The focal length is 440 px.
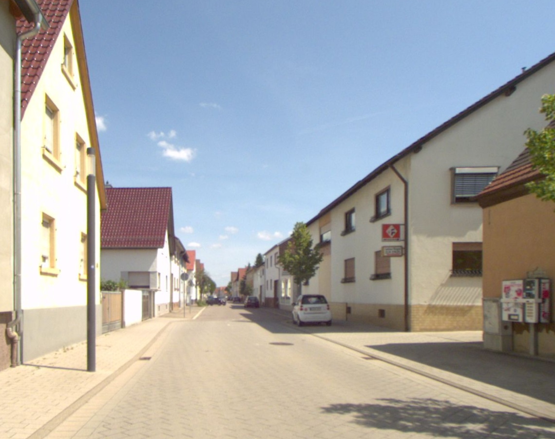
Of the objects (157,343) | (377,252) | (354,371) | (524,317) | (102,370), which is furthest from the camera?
(377,252)

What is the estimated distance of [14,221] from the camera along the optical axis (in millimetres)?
7802

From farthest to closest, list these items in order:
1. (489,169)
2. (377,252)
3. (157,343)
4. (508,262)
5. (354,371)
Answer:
(377,252), (489,169), (157,343), (508,262), (354,371)

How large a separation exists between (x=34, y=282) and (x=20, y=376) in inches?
97.9

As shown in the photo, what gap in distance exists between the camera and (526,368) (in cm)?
1030

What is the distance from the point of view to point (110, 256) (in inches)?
1168

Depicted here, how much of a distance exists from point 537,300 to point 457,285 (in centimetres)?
745

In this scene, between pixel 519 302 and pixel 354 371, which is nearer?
pixel 354 371

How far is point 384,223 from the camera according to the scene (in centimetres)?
2149

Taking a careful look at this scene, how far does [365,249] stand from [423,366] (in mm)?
13584

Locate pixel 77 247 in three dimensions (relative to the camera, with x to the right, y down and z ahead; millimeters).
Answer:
(-6057, 771, 12593)

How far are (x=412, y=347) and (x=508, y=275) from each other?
310 centimetres

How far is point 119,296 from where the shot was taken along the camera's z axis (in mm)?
18424

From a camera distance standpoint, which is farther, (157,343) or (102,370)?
(157,343)

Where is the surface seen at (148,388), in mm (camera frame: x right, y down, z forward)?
(-2331, 3042, 7400)

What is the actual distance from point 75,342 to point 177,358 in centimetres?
334

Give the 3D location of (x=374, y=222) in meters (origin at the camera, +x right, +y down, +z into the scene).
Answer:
(4.37, 0.32, 22.75)

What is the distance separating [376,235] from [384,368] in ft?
41.2

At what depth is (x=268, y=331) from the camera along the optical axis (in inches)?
722

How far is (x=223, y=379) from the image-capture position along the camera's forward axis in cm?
809

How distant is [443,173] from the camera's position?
19.2 metres

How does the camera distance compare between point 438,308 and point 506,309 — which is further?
point 438,308

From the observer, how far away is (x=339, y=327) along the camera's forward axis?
20.9m
